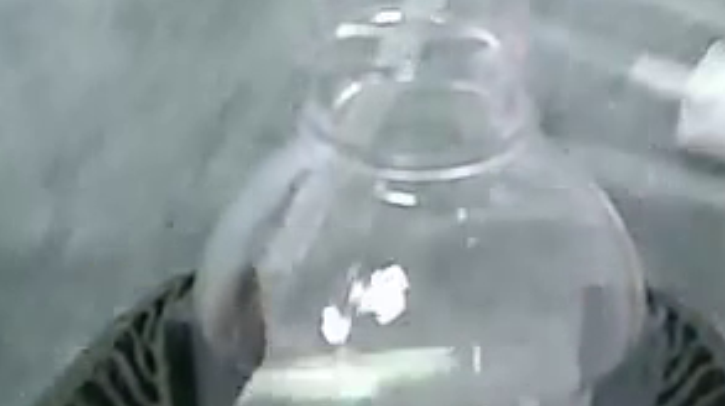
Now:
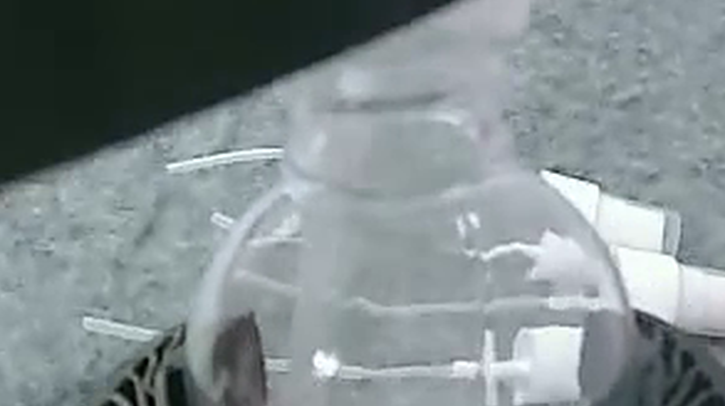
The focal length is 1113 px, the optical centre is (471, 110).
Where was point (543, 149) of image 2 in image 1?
out of view
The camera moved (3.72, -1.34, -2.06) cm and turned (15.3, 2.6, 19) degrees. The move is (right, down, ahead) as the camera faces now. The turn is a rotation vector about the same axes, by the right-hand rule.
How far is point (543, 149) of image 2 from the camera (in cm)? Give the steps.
In image 1: out of view, so can't triangulate
Estimated depth ≈ 34.0 cm
